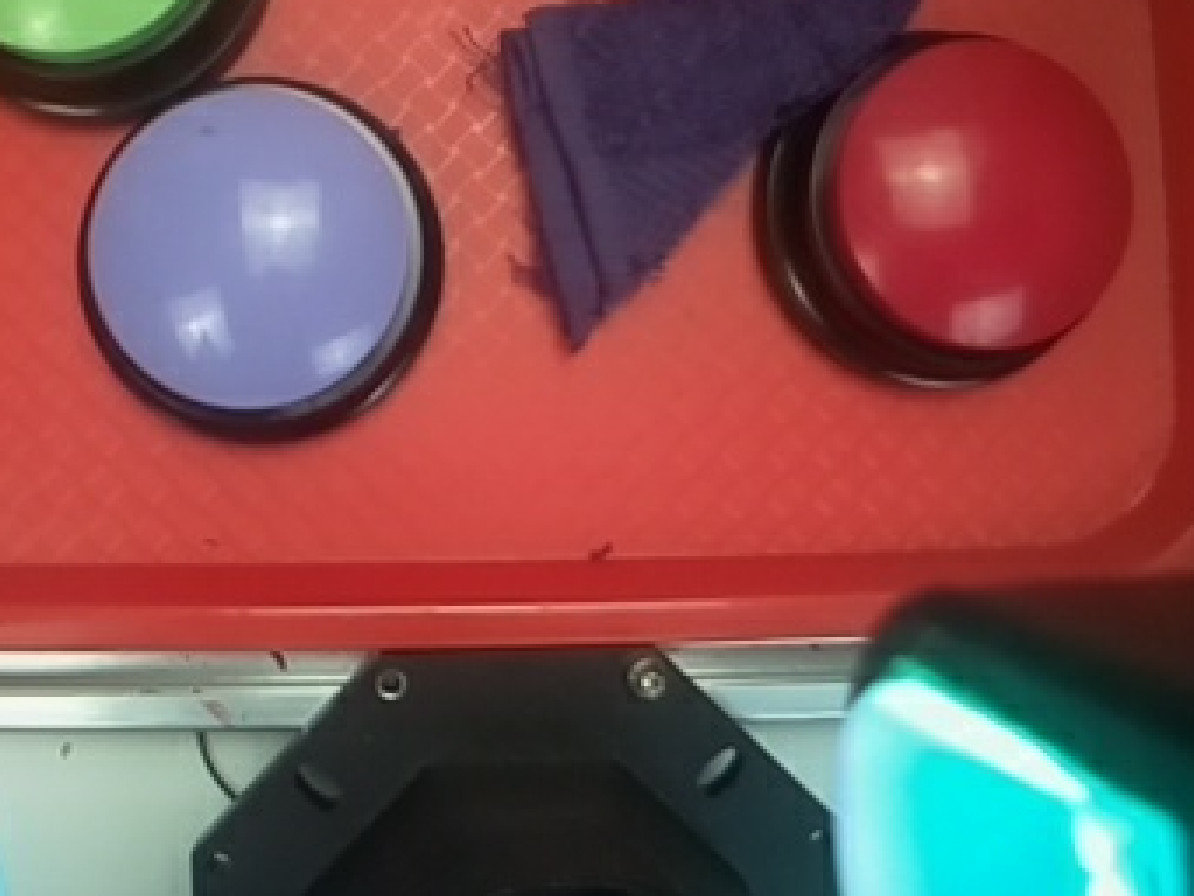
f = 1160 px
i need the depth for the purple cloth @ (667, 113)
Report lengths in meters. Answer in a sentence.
Relative to the camera, the purple cloth @ (667, 113) sits at a depth of 0.274 meters.
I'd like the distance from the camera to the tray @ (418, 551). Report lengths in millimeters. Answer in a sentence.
The distance between the lens and the tray @ (418, 551) is 285 millimeters.
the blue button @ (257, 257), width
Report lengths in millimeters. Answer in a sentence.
The width across the blue button @ (257, 257) works out to 77 millimeters.
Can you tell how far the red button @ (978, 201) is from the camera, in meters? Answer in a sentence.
The red button @ (978, 201) lies at roughly 0.254 meters from the camera.
